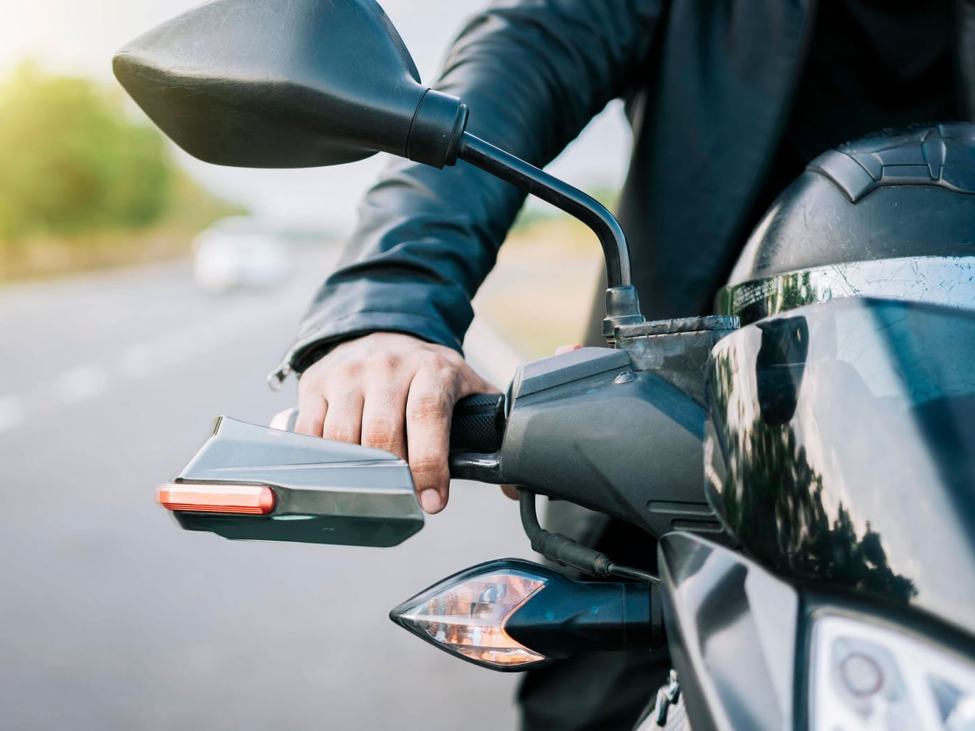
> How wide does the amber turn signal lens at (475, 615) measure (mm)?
47 millimeters
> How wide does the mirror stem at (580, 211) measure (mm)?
13 millimeters
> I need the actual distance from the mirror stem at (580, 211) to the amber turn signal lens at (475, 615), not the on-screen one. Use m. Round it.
0.21 meters
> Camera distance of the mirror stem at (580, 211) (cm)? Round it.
72 centimeters
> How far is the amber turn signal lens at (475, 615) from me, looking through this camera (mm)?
675 millimeters
